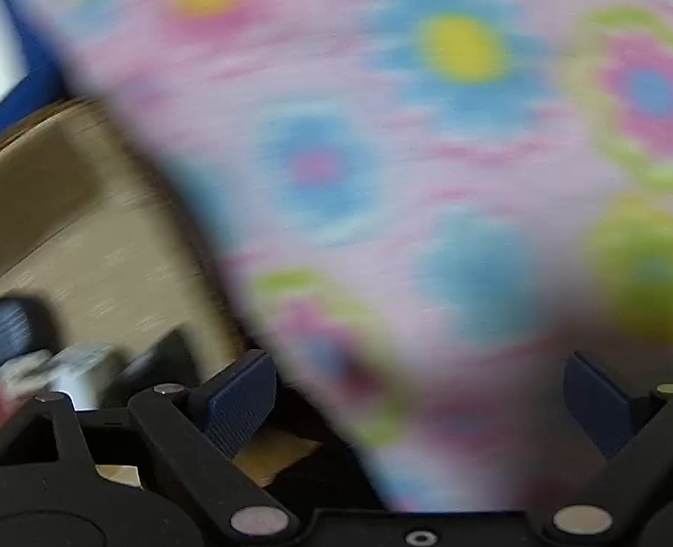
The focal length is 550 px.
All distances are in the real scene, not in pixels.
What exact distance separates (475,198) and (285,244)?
0.072 m

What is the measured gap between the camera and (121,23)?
0.686 feet

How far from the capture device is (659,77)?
177mm

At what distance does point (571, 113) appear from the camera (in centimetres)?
17.8

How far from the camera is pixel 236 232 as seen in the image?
0.717 ft

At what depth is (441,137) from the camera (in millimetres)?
183

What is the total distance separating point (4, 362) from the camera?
29.7 centimetres

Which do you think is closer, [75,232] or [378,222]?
[378,222]

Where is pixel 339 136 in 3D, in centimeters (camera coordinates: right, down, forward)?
(0.0, -4.8, 19.1)

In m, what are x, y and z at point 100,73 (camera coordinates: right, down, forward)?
(-0.114, -0.089, 0.229)

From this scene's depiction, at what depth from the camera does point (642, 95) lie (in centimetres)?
17.7

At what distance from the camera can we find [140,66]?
0.211m

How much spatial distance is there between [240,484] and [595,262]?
0.154 meters

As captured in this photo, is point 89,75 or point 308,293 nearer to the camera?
point 308,293

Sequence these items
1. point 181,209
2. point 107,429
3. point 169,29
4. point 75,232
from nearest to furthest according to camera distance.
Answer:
point 107,429, point 169,29, point 181,209, point 75,232

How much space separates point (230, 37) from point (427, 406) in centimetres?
15.7

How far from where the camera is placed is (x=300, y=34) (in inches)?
7.35

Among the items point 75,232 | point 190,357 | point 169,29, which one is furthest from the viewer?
point 75,232

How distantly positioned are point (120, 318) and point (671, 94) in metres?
0.320

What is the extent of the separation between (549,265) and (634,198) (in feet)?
0.136

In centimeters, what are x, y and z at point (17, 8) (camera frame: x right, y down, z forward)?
(-21.1, -15.9, 27.7)

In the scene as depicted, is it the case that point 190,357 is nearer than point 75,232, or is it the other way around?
point 190,357

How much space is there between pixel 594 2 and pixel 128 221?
282mm
